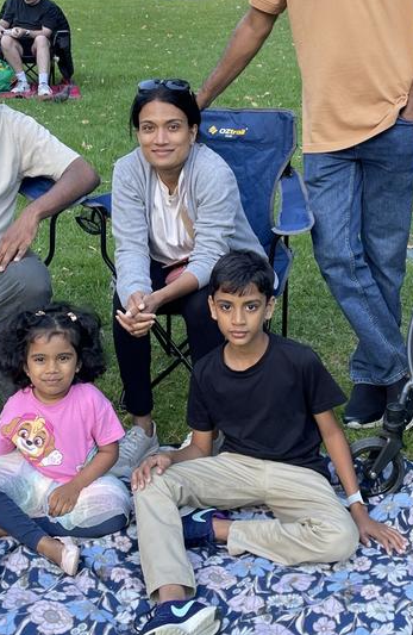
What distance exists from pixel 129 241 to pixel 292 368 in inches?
33.5

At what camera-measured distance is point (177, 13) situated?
67.8ft

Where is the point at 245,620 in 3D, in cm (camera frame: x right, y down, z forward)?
(10, 81, 277)

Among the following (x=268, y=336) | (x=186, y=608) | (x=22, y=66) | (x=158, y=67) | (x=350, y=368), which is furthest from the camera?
(x=158, y=67)

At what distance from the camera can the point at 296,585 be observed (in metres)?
2.90

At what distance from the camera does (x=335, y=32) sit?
10.9ft

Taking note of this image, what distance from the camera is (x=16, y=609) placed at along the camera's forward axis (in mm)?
2792

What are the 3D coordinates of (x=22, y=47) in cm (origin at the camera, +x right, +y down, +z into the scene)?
(-194, -284, 1024)

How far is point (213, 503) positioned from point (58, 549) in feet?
1.67

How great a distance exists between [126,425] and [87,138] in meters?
4.74

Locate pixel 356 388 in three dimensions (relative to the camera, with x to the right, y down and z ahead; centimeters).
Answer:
(56, 26, 381)

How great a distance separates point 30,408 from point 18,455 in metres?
0.16

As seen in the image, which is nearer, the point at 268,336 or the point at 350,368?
the point at 268,336

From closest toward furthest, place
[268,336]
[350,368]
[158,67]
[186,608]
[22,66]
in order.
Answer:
[186,608] → [268,336] → [350,368] → [22,66] → [158,67]

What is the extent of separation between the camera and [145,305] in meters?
3.33

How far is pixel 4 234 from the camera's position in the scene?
142 inches

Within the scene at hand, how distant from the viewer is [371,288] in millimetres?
3639

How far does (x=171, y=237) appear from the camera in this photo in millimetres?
3645

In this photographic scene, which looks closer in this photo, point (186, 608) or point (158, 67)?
point (186, 608)

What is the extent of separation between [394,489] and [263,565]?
1.80ft

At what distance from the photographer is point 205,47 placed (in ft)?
47.4

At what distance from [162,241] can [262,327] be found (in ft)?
2.29
